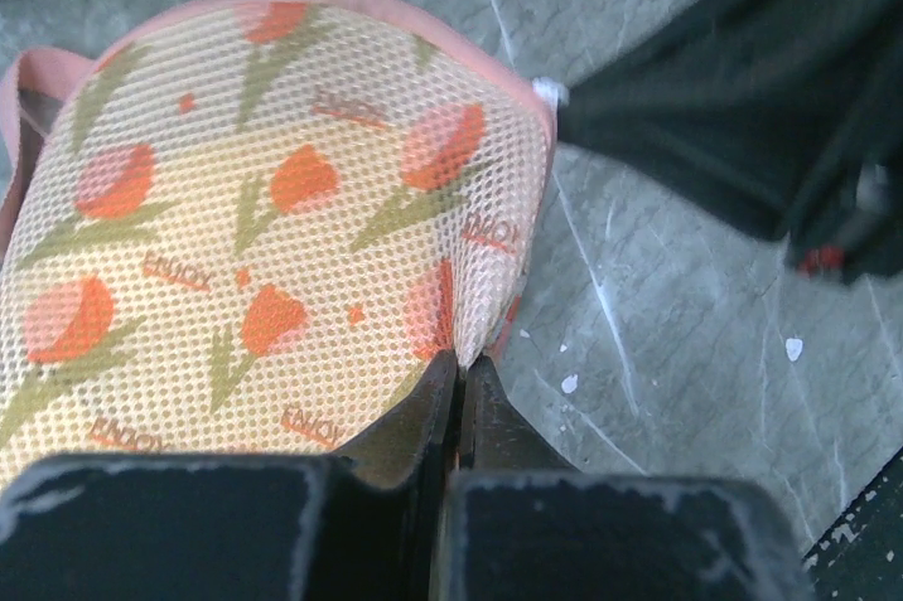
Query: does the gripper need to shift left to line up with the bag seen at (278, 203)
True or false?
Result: true
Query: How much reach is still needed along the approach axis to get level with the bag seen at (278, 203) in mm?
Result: 43 mm
